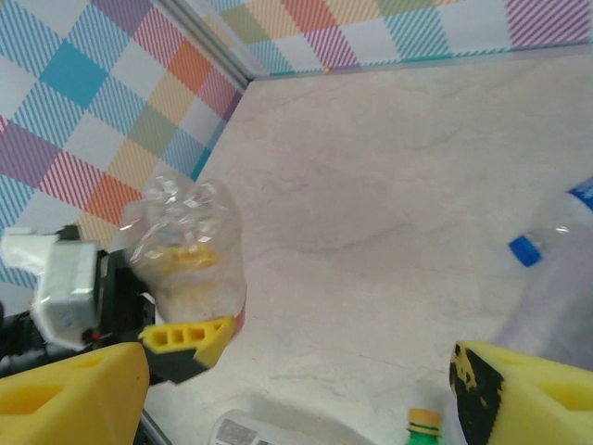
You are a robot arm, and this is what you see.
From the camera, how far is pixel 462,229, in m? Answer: 0.440
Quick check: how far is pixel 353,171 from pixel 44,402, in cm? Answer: 53.9
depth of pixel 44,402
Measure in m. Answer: 0.070
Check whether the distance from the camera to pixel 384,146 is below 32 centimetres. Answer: no
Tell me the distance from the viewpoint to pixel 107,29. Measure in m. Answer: 0.690
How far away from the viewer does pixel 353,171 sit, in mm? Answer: 576
